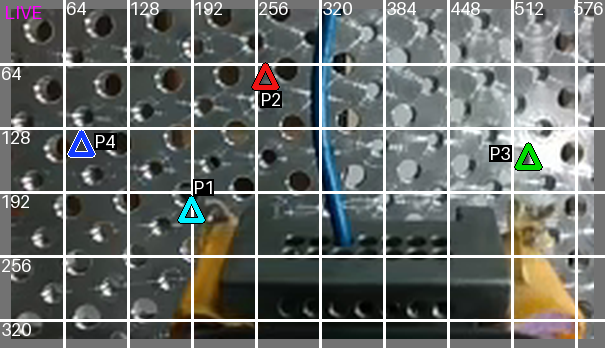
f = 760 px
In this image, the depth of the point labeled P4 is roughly 10.7 inches.
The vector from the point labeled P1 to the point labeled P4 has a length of 1.7 inches.
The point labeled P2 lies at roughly 10.6 inches from the camera.
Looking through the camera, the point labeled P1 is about 10.8 inches away.
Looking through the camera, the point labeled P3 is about 10.7 inches away.
